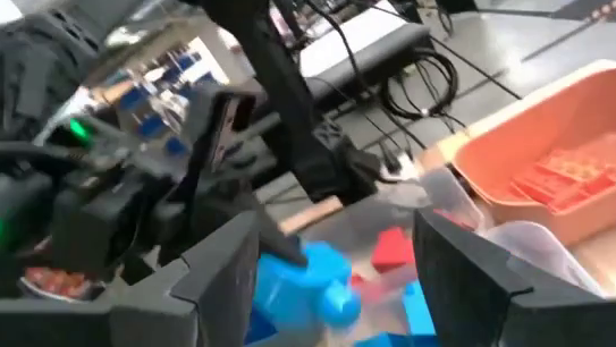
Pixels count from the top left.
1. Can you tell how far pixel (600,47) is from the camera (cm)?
About 207.7 cm
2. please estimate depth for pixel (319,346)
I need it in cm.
About 42.4 cm
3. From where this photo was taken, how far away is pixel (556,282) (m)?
About 0.066 m
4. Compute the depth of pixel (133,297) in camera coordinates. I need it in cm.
About 6.0 cm
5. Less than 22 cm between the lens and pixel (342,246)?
No
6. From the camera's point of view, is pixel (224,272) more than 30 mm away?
Yes
